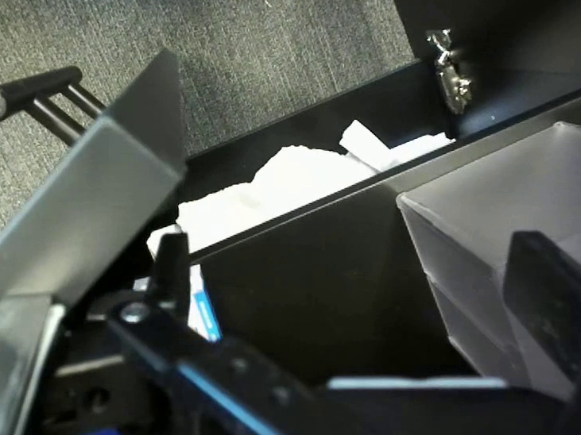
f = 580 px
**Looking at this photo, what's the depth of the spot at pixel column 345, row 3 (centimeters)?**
91.8 cm.

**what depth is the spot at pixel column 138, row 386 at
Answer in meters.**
0.116 m.

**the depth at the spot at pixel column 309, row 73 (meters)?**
0.941 m.

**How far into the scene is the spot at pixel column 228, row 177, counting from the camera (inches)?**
29.7 in.

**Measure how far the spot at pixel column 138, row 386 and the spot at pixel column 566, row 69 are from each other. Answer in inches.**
18.6 in.

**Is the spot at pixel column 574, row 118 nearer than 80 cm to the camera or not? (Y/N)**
Y.

